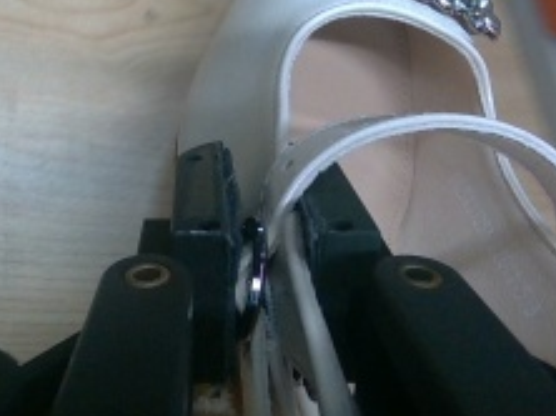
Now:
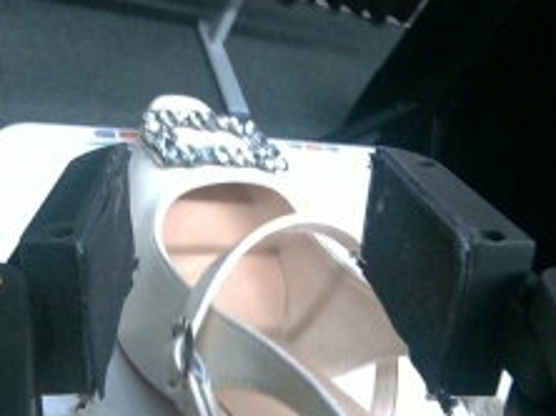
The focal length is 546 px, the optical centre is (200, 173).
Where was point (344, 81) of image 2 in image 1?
out of view
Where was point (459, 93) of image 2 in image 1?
out of view
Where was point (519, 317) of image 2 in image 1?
on the gripper
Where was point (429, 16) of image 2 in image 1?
out of view
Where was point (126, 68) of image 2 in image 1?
out of view
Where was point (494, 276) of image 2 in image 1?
on the gripper
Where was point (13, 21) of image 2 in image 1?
out of view
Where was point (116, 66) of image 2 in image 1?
out of view
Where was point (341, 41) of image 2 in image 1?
out of view
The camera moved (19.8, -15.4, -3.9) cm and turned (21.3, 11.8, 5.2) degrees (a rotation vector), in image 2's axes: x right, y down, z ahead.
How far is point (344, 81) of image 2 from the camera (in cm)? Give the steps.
Same point in image 1: out of view, so can't triangulate
Estimated depth ≈ 212.2 cm
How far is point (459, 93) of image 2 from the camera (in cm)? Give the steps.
Same point in image 1: out of view, so can't triangulate
Estimated depth ≈ 123.1 cm
